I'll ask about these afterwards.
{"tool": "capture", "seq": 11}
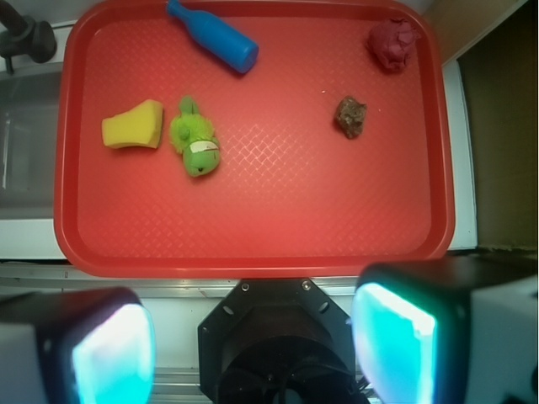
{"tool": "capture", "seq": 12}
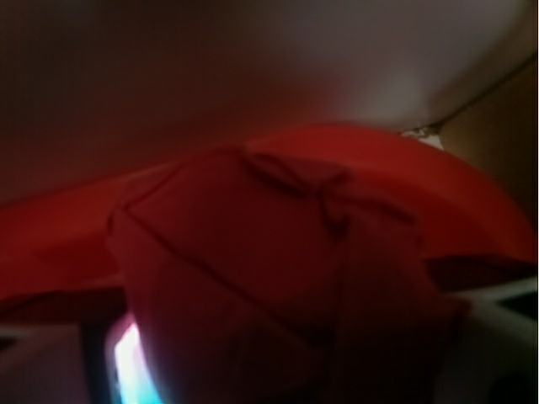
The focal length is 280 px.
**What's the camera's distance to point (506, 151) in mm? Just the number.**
62

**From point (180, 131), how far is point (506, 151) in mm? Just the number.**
75

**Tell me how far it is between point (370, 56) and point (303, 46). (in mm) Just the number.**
13

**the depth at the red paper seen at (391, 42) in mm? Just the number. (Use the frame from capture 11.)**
269

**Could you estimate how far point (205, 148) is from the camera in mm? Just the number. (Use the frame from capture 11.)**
263

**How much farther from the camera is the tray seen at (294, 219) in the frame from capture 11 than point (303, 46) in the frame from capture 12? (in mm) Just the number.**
255

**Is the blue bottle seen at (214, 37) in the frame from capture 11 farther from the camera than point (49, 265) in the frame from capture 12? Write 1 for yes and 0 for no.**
1

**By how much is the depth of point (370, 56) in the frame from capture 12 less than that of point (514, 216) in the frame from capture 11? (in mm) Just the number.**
207

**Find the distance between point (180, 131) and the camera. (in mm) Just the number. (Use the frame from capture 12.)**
47

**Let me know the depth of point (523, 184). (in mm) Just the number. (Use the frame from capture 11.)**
237

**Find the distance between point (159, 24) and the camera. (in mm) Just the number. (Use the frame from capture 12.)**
28

